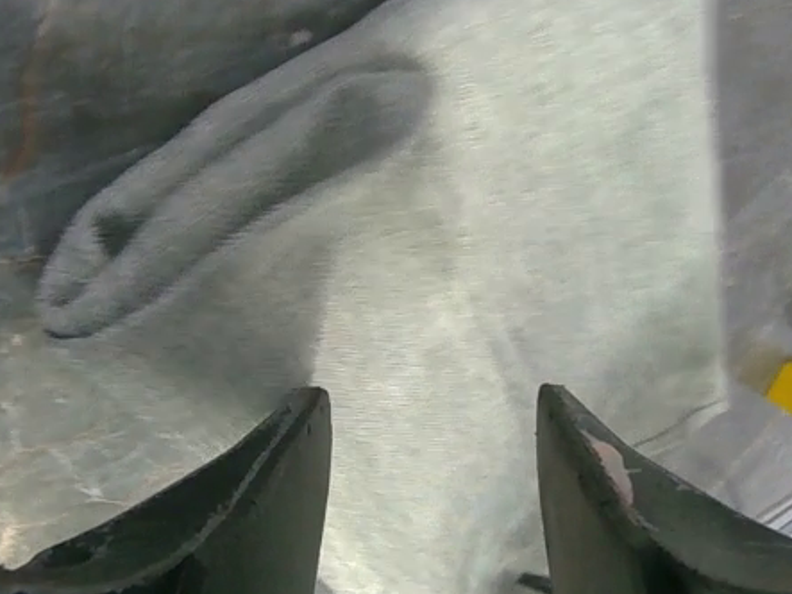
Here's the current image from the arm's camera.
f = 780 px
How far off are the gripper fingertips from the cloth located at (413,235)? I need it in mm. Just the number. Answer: 46
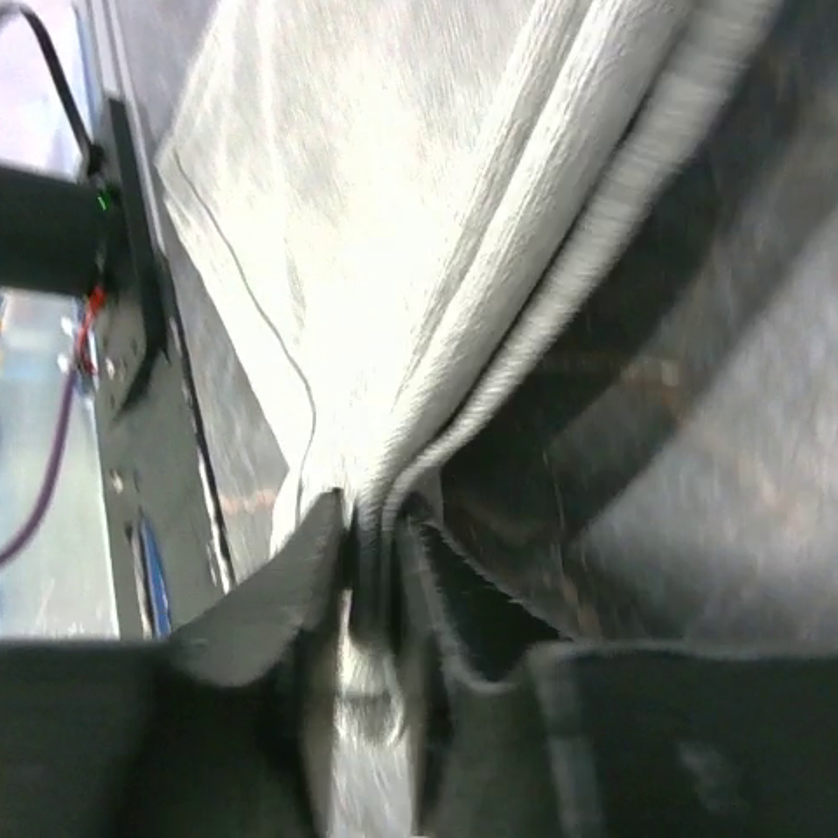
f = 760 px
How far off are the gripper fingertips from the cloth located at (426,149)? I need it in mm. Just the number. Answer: 83
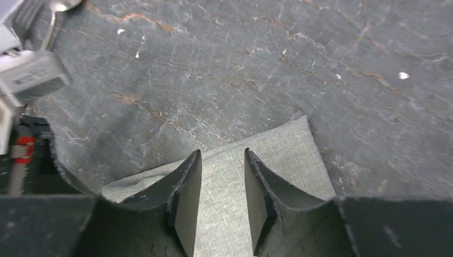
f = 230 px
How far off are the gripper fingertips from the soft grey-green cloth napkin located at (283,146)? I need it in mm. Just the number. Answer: 97
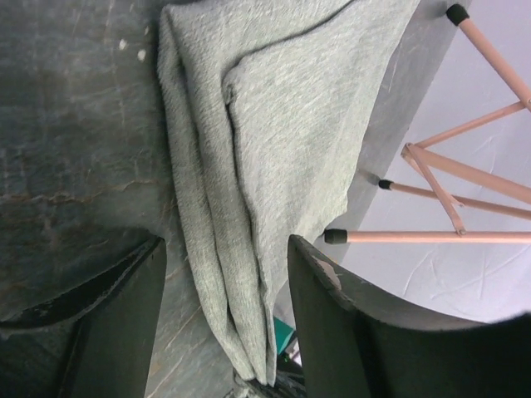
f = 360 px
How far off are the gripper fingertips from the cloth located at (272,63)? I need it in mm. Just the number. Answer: 75
